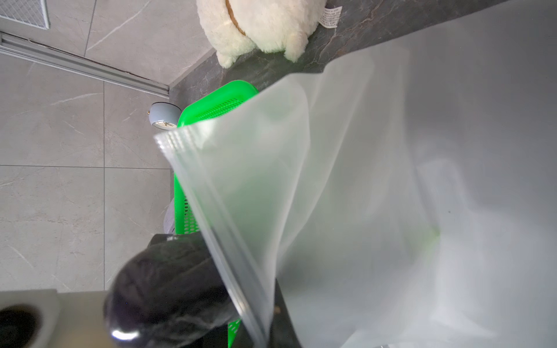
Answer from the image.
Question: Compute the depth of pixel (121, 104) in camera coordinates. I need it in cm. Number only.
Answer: 66.3

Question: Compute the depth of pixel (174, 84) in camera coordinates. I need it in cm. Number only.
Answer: 69.0

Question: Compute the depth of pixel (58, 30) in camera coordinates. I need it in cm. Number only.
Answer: 46.1

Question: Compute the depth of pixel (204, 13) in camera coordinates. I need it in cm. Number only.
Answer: 33.1

